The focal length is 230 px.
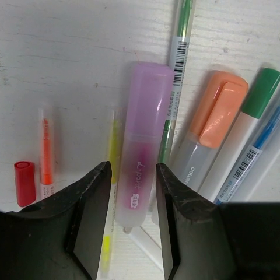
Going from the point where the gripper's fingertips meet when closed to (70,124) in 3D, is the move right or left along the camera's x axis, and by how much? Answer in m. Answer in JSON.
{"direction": "left", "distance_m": 0.041}

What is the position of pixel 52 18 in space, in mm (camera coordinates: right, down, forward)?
(-48, -67, 126)

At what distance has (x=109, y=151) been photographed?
15.8 centimetres

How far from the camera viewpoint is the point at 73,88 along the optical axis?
0.465ft

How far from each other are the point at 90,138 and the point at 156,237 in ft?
0.344

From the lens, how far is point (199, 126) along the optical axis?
0.144 m

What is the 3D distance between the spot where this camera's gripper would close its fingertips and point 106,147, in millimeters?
24

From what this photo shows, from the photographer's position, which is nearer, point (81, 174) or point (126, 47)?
point (126, 47)

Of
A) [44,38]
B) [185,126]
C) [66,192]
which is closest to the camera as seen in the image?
[66,192]

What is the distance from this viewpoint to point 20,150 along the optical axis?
0.155 metres

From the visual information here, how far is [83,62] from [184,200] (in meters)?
0.100

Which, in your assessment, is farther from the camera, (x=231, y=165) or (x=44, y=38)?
(x=231, y=165)

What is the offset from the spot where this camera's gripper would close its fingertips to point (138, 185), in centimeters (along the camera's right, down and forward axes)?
(0.4, 1.3, 0.7)

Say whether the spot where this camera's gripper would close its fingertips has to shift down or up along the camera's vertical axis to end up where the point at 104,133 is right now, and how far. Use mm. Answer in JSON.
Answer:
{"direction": "up", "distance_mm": 23}

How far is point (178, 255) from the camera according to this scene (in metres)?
0.068

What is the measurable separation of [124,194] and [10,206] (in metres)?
0.089

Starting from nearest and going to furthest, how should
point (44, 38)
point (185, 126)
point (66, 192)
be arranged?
point (66, 192) → point (44, 38) → point (185, 126)

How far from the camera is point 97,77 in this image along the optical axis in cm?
14.0

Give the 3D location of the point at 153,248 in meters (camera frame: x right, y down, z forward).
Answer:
(0.012, 0.096, 0.199)

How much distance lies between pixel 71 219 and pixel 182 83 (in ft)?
0.355

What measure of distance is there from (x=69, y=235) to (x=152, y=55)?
10.9cm

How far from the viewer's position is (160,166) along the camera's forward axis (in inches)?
5.25

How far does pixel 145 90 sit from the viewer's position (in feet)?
0.427

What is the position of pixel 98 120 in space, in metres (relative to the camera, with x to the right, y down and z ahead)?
(-0.027, -0.013, 0.151)

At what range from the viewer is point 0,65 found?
0.133 meters

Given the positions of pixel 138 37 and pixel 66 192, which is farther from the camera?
pixel 138 37

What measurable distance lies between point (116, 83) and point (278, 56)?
0.103m
